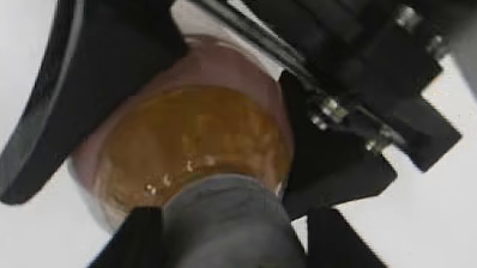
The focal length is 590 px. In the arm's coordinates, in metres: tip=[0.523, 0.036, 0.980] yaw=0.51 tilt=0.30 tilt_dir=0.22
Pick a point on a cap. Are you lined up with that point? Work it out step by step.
Cap: pixel (234, 262)
Where the gripper would land: (237, 254)
Error right in the image ≈ -0.005 m
Error up in the image ≈ 0.010 m
Image right, in the arm's axes = (cos(yaw), sin(yaw)) = (cos(0.51), sin(0.51)) = (0.873, 0.488)
Image up, in the arm's axes = (-sin(yaw), cos(yaw)) = (-0.488, 0.873)
Move = error right * image right + error up * image up = -0.005 * (0.873, 0.488) + 0.010 * (-0.488, 0.873) = (-0.009, 0.006) m
Goal = tip + move = (0.523, 0.036) + (-0.009, 0.006) = (0.514, 0.042) m
Distance to move = sqrt((-0.009)^2 + 0.006^2) = 0.011 m
Lined up (within 0.02 m)? 0.011 < 0.02, so yes
